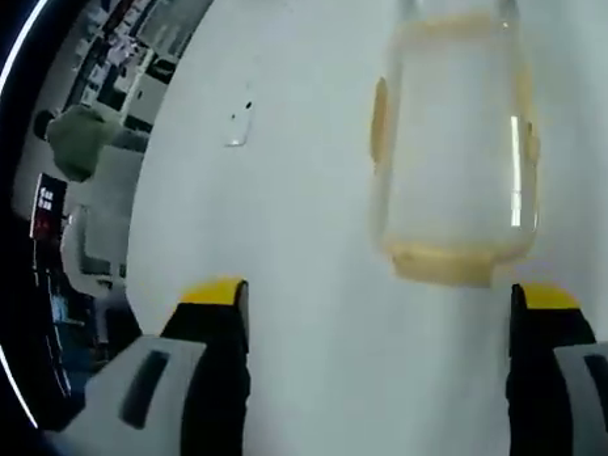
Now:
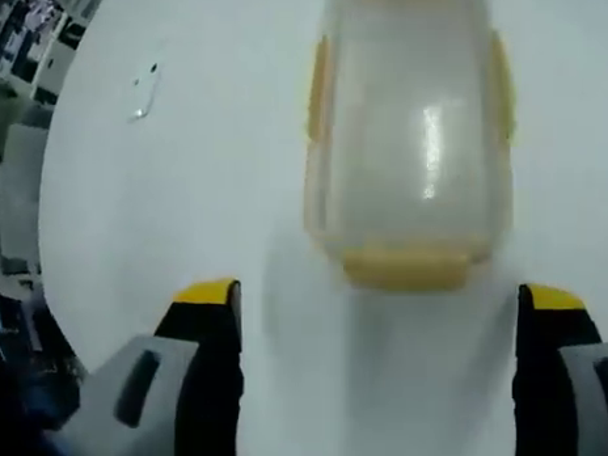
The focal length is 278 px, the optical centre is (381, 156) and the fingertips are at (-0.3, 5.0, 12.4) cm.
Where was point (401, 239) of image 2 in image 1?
[441, 242]
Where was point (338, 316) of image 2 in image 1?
[390, 311]
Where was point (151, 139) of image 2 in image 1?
[244, 165]
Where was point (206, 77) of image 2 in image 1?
[293, 112]
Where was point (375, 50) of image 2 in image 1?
[425, 86]
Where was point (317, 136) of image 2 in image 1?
[379, 160]
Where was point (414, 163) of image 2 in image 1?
[454, 178]
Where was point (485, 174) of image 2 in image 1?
[513, 186]
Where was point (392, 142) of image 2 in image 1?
[437, 161]
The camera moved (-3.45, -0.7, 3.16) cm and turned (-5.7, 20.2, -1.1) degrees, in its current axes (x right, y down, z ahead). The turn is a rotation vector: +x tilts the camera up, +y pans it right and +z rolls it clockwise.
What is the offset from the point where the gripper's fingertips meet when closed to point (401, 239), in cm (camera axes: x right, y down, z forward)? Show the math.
Same point in image 1: (441, 242)
Lens distortion: small
Without the rotation = (441, 242) rotated by (5.7, -20.2, 1.1) degrees = (340, 212)
Parallax in x = 340 - 401 = -61 px
Pixels from centre = 340 - 381 = -41 px
Depth = (focal length * move right - pixels from centre * move ahead) / parallax = (278 * (-3.45) - (-41) * 3.16) / (-61) = (-959.1 - (-129.56)) / (-61) = -829.54 / (-61) = 13.6 cm
Right of the camera = (x - centre x) * depth / focal length = (401 - 381) * 13.6 / 278 = 1.0 cm
Down from the camera = (y - centre y) * depth / focal length = (239 - 156) * 13.6 / 278 = 4.1 cm
From the fingertips = (right, down, depth) - fingertips = (1.0, 4.1, 13.6) - (-0.3, 5.0, 12.4) = (1.3, -0.9, 1.2) cm
Between the fingers? maybe
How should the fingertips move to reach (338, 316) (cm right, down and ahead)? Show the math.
Same point in image 1: (390, 311)
Lens distortion: too large to triangulate
Depth by eye ≈ 13.8 cm
Right of the camera ≈ -2.5 cm
Down from the camera ≈ 9.1 cm
From the fingertips = (right, down, depth) - fingertips = (-2.5, 9.1, 13.8) - (-0.3, 5.0, 12.4) = (-2.2, 4.1, 1.4) cm
Between the fingers? no
